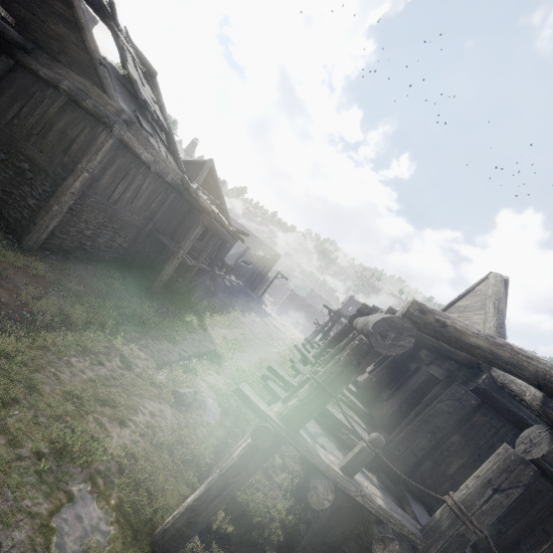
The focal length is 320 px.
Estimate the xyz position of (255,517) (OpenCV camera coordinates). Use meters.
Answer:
(-0.44, 4.86, 6.28)

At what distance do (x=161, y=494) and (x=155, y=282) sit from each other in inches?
426

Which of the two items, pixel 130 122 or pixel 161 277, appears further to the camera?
pixel 161 277

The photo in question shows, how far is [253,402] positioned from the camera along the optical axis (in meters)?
4.56

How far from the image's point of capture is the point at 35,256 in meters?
10.1

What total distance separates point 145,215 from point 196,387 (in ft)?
29.3

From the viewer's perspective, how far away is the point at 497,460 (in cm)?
410

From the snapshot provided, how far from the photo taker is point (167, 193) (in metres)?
15.2

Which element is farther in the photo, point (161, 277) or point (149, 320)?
point (161, 277)

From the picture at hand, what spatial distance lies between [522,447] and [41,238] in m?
12.9

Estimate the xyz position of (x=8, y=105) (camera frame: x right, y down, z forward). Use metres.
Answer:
(-9.15, -5.80, 10.90)

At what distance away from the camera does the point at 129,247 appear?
15077 mm

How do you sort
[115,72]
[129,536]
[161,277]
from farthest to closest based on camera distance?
[161,277], [115,72], [129,536]

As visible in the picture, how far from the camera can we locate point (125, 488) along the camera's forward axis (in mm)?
4915

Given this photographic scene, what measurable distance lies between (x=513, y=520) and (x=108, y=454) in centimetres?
721

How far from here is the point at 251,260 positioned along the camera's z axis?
31.3m

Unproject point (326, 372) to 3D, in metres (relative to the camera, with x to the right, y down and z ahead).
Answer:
(0.74, 1.44, 4.72)

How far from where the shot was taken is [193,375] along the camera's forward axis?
10.2 meters

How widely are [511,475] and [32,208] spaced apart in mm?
13325

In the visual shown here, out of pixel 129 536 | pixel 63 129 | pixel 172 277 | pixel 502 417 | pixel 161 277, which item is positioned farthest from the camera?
pixel 172 277

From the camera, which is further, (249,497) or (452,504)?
(249,497)

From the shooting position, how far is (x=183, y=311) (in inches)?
602

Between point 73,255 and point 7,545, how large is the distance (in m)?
10.2
